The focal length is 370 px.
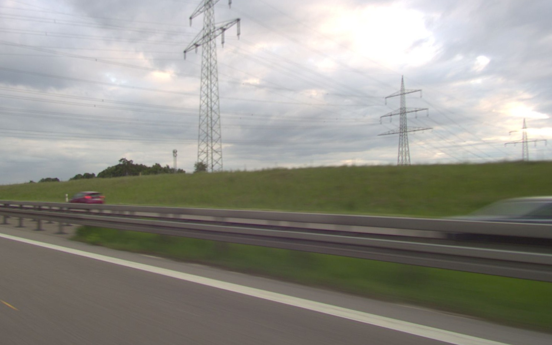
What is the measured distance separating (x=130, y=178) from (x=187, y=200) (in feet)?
88.3

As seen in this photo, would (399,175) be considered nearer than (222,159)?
Yes

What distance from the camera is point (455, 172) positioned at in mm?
28219

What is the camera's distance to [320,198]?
92.8ft

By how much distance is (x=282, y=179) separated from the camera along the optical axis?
36168 mm

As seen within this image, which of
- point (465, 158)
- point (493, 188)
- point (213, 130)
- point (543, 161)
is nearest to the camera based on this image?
point (493, 188)

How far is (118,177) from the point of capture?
65.3m

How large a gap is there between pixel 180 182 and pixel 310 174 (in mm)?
17739

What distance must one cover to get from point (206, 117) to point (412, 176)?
52.1m

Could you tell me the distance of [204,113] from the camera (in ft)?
253

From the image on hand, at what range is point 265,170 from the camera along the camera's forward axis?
141 ft

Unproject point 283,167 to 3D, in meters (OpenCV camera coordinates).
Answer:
(0.78, -0.60, 43.16)

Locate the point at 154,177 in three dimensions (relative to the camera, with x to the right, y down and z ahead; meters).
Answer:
(-18.12, 0.72, 53.81)

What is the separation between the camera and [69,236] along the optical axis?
38.3 feet

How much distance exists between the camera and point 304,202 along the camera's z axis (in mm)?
28676

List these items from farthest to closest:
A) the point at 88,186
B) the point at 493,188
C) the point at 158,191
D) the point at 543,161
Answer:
the point at 88,186 > the point at 158,191 > the point at 543,161 > the point at 493,188

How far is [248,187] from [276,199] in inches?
257

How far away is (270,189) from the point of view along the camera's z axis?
3445 centimetres

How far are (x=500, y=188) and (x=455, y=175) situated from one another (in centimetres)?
430

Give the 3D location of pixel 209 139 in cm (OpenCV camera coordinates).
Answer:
(-1424, -682, 7800)

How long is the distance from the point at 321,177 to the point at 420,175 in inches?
338

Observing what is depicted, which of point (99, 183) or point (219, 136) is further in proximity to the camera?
point (219, 136)

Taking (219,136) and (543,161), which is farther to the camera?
(219,136)
